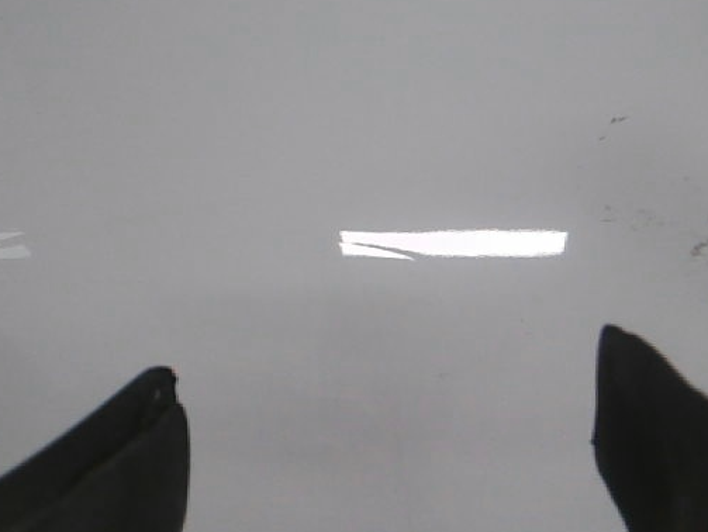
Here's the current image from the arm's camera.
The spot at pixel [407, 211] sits 40.7 centimeters from the camera.
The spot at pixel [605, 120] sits 40.2 centimeters from the camera.
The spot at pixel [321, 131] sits 41.1 centimeters from the camera.
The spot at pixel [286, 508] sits 40.4 centimeters from the camera.
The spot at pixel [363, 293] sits 40.6 centimeters from the camera.
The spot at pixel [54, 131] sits 41.9 centimeters from the camera.
